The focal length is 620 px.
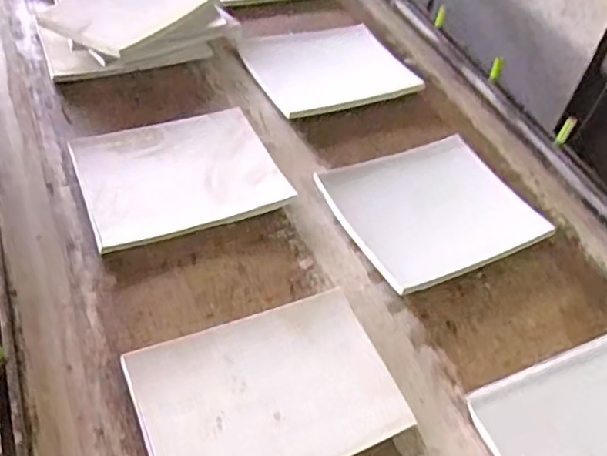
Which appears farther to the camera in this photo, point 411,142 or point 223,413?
point 411,142

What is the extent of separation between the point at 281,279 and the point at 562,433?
14.43 inches

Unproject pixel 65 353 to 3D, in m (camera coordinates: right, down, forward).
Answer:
(-0.267, 0.141, 0.691)

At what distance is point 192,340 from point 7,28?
71.1cm

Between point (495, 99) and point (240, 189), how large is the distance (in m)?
0.482

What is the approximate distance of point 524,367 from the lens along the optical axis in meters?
0.722

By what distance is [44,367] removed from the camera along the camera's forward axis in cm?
68.3

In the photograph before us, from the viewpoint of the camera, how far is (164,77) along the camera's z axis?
40.10 inches

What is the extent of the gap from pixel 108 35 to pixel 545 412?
85.2cm

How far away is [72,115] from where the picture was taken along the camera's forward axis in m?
0.945

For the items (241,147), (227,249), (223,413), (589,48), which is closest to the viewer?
(223,413)

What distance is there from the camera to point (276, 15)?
1185 mm

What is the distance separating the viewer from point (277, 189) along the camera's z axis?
34.34 inches

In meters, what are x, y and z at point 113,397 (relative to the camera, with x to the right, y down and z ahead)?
(-0.205, 0.183, 0.666)

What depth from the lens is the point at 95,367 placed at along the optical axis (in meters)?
0.685

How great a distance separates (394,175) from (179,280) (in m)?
0.350

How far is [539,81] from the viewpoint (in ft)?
4.456

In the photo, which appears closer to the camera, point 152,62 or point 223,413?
point 223,413

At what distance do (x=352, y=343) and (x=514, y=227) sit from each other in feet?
0.998

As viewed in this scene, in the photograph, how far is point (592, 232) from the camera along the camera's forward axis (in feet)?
2.928

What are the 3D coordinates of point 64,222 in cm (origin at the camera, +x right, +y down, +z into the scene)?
(-32.2, -0.7, 82.9)

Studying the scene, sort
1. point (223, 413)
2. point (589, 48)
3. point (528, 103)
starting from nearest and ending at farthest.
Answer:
point (223, 413)
point (589, 48)
point (528, 103)

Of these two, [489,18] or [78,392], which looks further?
[489,18]
